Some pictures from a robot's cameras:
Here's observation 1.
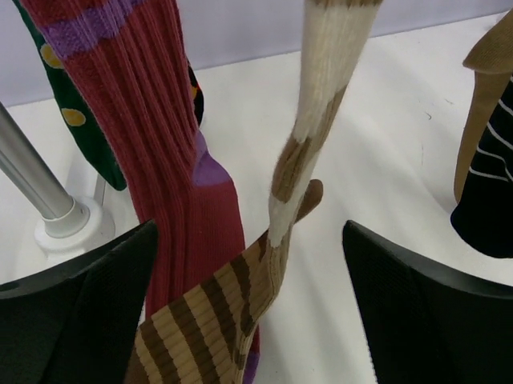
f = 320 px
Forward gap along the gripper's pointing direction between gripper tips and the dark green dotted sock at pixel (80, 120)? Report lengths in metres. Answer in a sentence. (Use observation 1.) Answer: Looking down the gripper's axis, the fingertips are behind the dark green dotted sock at pixel (80, 120) by 0.096 metres.
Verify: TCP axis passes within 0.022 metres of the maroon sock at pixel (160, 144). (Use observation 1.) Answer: no
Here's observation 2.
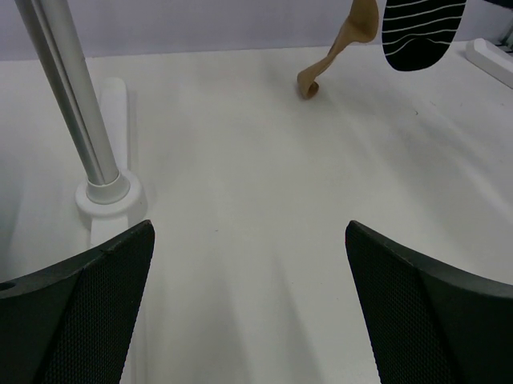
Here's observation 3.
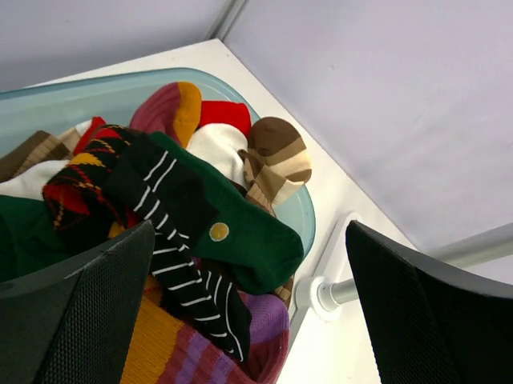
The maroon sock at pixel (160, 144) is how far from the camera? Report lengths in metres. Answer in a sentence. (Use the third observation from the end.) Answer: Looking through the camera, the maroon sock at pixel (160, 144) is about 0.149 metres away.
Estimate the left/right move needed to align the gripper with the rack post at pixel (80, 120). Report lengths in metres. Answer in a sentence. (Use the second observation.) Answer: Centering the tool tip on the rack post at pixel (80, 120) calls for a sideways translation of 0.113 metres to the left.
